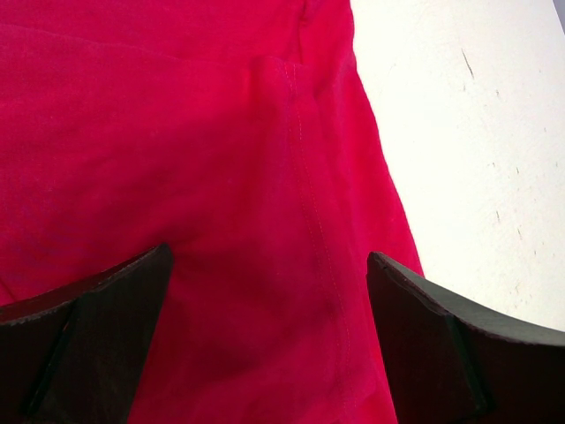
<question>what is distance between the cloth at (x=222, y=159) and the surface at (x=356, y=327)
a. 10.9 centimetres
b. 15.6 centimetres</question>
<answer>a. 10.9 centimetres</answer>
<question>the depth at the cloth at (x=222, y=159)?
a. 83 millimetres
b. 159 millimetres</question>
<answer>b. 159 millimetres</answer>
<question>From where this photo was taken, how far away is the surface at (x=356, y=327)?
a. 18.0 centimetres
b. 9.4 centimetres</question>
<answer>a. 18.0 centimetres</answer>
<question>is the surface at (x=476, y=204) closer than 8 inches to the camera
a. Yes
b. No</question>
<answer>b. No</answer>
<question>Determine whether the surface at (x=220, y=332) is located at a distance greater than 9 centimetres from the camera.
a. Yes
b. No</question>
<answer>a. Yes</answer>
